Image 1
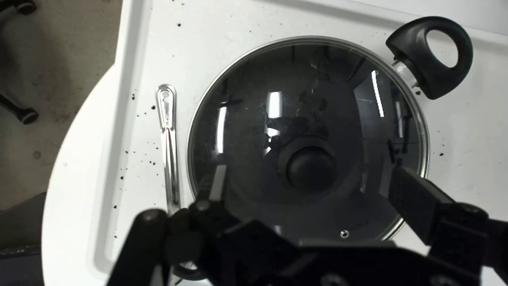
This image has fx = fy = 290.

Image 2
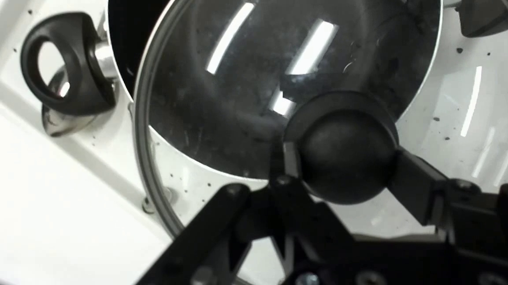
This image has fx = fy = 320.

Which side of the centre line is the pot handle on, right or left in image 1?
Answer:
right
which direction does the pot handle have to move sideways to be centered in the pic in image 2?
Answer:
right
